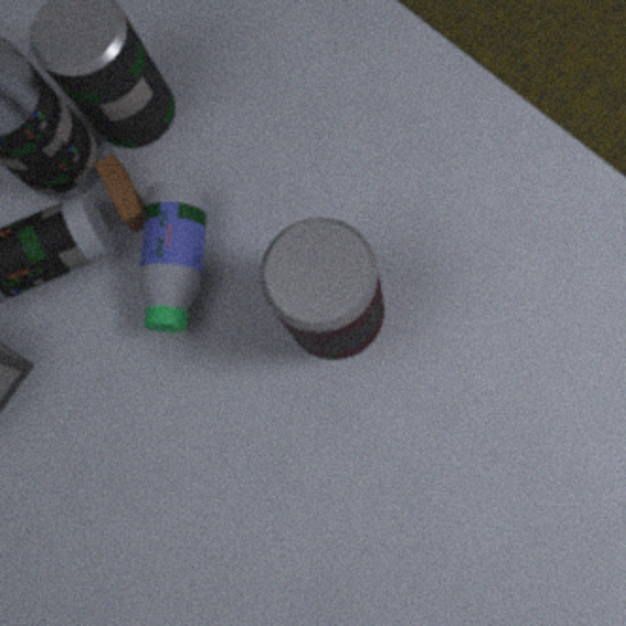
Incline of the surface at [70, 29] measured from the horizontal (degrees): 0
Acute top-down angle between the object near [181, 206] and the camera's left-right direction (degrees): 87
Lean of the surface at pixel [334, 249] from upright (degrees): 90
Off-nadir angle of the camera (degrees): 16
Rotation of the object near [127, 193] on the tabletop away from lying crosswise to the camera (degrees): 62
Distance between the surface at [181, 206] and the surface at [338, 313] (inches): 6.7
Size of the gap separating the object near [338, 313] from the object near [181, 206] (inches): 2.5
